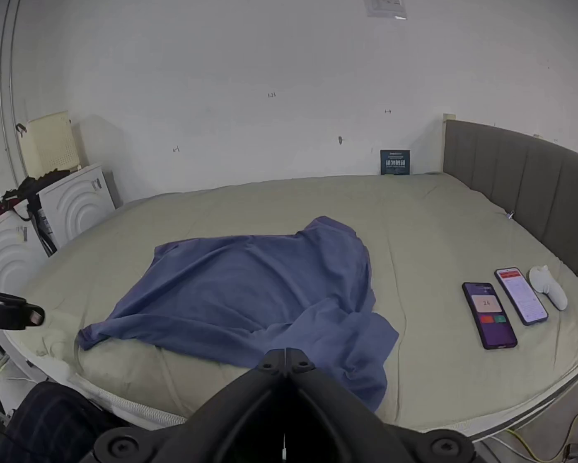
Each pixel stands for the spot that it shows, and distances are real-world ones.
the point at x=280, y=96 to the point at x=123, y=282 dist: 112.7 cm.
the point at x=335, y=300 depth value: 39.9 cm.
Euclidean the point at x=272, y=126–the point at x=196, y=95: 49.4 cm.
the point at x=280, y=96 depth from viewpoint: 113.7 cm.
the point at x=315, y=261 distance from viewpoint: 50.8 cm.
